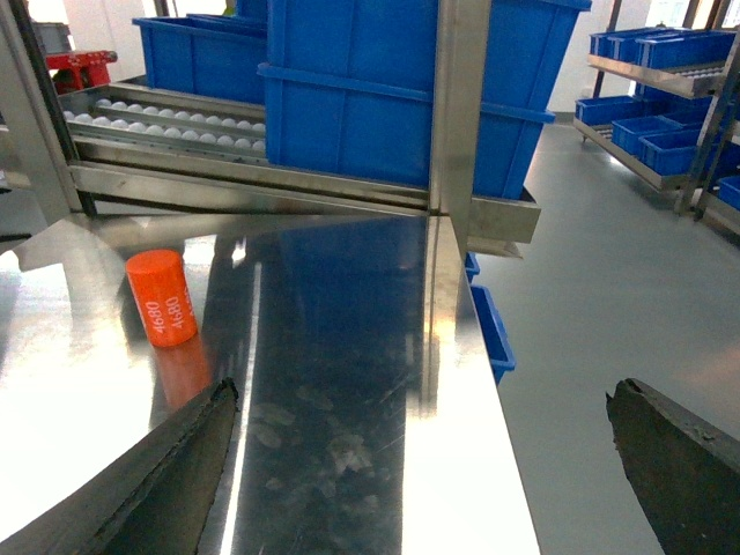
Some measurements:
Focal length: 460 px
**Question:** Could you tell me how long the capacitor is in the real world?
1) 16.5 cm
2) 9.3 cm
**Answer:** 2

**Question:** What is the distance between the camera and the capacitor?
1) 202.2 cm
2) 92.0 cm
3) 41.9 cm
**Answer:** 3

